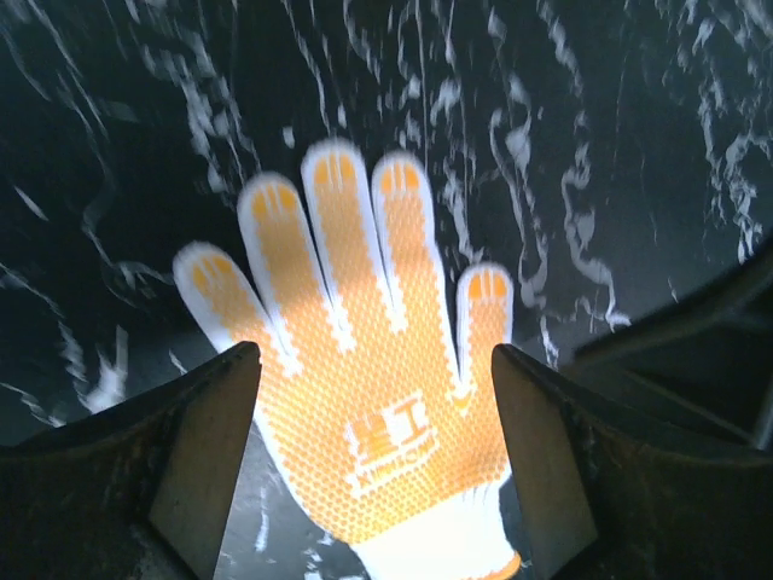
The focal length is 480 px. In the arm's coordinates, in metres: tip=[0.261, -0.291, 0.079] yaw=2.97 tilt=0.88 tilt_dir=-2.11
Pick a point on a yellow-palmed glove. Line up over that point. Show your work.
Yellow-palmed glove: at (377, 419)
Where the gripper would land: (315, 327)
Error right in the picture: about 0.028 m
Error up in the picture: about -0.045 m
Picture right, in the arm's axes = (cos(yaw), sin(yaw)) = (cos(2.97), sin(2.97)) = (-0.985, 0.171)
Picture up, in the arm's axes = (-sin(yaw), cos(yaw)) = (-0.171, -0.985)
Move = error right * picture right + error up * picture up = 0.028 * (-0.985, 0.171) + (-0.045) * (-0.171, -0.985) = (-0.020, 0.049) m
New position = tip + move = (0.261, -0.291) + (-0.020, 0.049) = (0.241, -0.242) m
Length of the move = sqrt((-0.020)^2 + 0.049^2) = 0.053 m
Lined up to begin with (within 0.02 m)? 0.053 >= 0.02, so no
